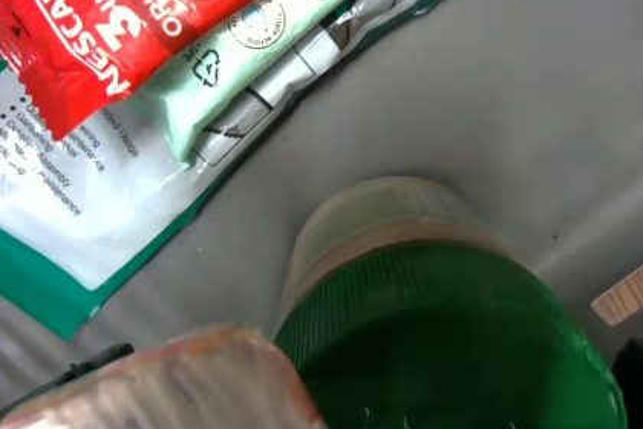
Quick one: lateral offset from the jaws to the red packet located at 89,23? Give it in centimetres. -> Left by 5.9cm.
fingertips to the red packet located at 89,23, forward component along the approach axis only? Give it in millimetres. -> 35mm.
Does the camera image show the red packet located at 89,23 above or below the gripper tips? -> Above.
